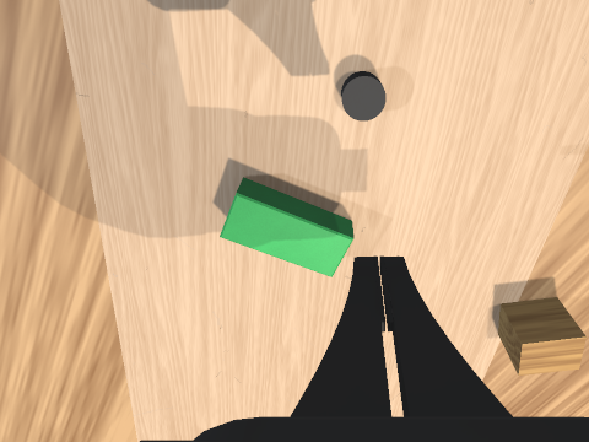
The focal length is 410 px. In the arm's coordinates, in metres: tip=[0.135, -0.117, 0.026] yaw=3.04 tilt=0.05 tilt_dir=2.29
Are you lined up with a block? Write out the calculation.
Block: at (287, 227)
Going straight down, the gripper lands at: (361, 166)
Gap right in the picture: about -0.039 m
Gap up in the picture: about -0.023 m
Picture right, in the arm's axes = (cos(yaw), sin(yaw)) = (cos(3.04), sin(3.04)) = (-0.995, 0.101)
Picture up, in the arm's axes = (-sin(yaw), cos(yaw)) = (-0.101, -0.995)
Move = gap right * picture right + gap up * picture up = -0.039 * (-0.995, 0.101) + (-0.023) * (-0.101, -0.995) = (0.041, 0.019) m
Target = tip + move = (0.135, -0.117) + (0.041, 0.019) = (0.176, -0.098) m
Length of the move = sqrt(0.041^2 + 0.019^2) = 0.045 m
Lined up (within 0.02 m)? 0.045 >= 0.02, so no
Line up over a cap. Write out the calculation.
Cap: at (363, 96)
Going straight down, the gripper lands at: (361, 166)
Gap right in the picture: about 0.000 m
Gap up in the picture: about 0.039 m
Picture right, in the arm's axes = (cos(yaw), sin(yaw)) = (cos(3.04), sin(3.04)) = (-0.995, 0.101)
Picture up, in the arm's axes = (-sin(yaw), cos(yaw)) = (-0.101, -0.995)
Move = gap right * picture right + gap up * picture up = 0.000 * (-0.995, 0.101) + 0.039 * (-0.101, -0.995) = (-0.004, -0.039) m
Target = tip + move = (0.135, -0.117) + (-0.004, -0.039) = (0.131, -0.156) m
Length of the move = sqrt((-0.004)^2 + (-0.039)^2) = 0.039 m
Lined up before the move (within 0.02 m)? 0.039 >= 0.02, so no
